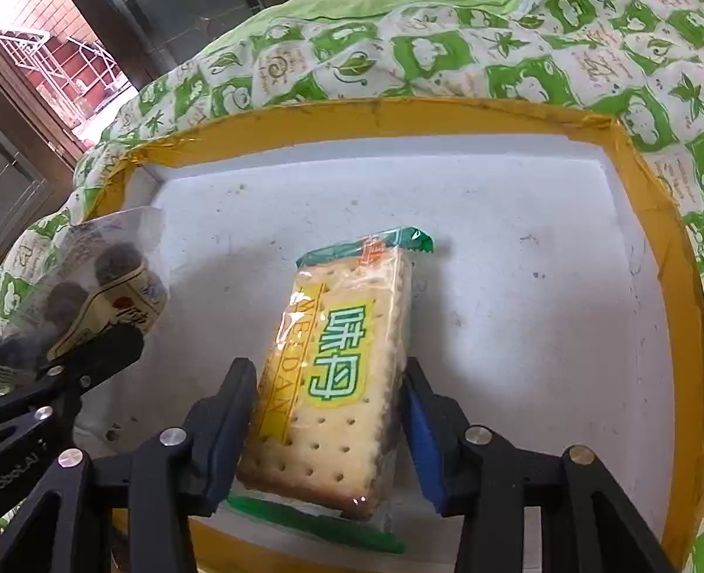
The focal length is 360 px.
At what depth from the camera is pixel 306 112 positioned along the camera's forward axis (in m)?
0.163

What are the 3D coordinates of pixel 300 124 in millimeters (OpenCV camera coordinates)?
(-25, -83, 170)

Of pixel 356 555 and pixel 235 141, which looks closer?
pixel 356 555

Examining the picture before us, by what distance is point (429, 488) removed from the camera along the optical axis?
74 millimetres

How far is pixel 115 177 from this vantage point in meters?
0.193

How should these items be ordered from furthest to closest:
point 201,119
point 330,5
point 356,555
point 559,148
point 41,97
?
point 41,97 → point 330,5 → point 201,119 → point 559,148 → point 356,555

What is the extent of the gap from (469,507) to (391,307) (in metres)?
0.064

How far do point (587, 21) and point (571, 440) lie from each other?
0.312 meters

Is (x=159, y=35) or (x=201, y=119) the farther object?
(x=159, y=35)

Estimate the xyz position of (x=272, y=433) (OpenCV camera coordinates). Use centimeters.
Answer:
(-2.3, 4.3, 9.8)

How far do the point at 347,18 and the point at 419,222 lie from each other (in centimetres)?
26.6

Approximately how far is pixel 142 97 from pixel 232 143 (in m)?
0.185

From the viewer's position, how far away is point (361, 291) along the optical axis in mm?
119

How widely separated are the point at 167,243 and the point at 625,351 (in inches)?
9.60

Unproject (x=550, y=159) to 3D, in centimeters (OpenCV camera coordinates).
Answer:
(9.9, -6.1, 15.0)

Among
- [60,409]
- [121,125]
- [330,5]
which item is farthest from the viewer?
[330,5]

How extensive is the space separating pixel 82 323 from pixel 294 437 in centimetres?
9.4

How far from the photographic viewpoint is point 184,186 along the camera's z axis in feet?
0.708

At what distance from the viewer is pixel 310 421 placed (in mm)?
97

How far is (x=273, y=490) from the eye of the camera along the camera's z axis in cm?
8.9

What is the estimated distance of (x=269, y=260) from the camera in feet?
0.565

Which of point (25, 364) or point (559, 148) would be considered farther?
point (559, 148)

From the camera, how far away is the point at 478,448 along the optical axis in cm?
7.4
